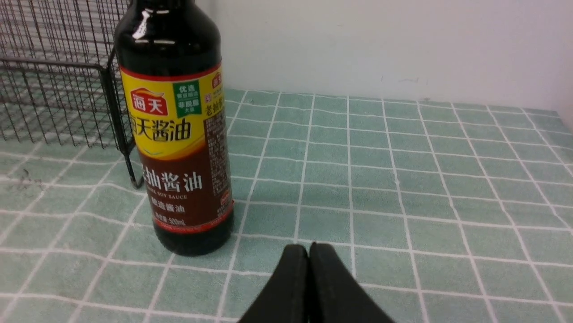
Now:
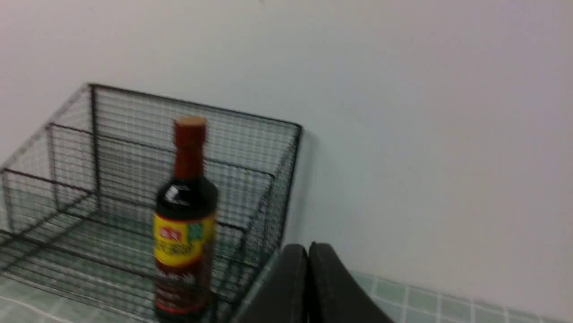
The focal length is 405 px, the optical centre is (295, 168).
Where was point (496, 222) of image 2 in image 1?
out of view
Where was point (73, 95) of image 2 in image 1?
out of view
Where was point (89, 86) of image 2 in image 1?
out of view
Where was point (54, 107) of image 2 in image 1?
out of view
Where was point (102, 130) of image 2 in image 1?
out of view
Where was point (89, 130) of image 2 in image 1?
out of view
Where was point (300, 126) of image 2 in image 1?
out of view
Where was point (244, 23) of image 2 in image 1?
out of view
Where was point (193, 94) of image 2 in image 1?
out of view
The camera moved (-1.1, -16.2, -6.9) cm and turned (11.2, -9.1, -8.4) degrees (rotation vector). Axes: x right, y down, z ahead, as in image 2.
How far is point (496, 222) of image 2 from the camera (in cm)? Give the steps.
Match in image 1: out of view, so can't triangulate
Estimated depth ≈ 56.2 cm
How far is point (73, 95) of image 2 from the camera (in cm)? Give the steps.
Match in image 1: out of view, so can't triangulate
Estimated depth ≈ 71.9 cm
